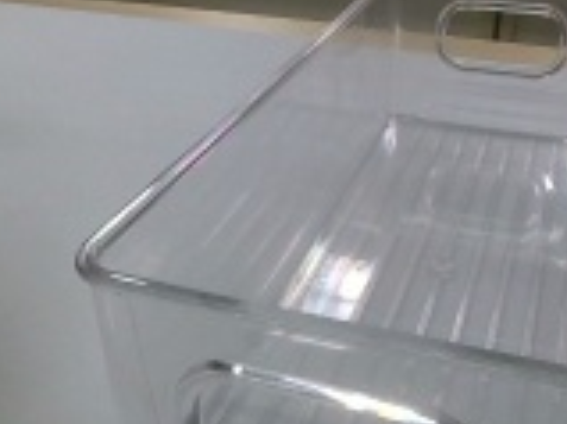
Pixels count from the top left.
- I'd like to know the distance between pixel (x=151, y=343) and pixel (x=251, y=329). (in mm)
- 22 millimetres.
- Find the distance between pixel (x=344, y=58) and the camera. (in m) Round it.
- 0.28 metres.
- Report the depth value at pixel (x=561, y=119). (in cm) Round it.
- 34 centimetres.
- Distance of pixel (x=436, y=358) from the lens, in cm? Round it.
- 12 centimetres.
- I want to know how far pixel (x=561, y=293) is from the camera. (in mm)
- 253 millimetres.
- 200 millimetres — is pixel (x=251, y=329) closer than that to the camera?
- Yes.
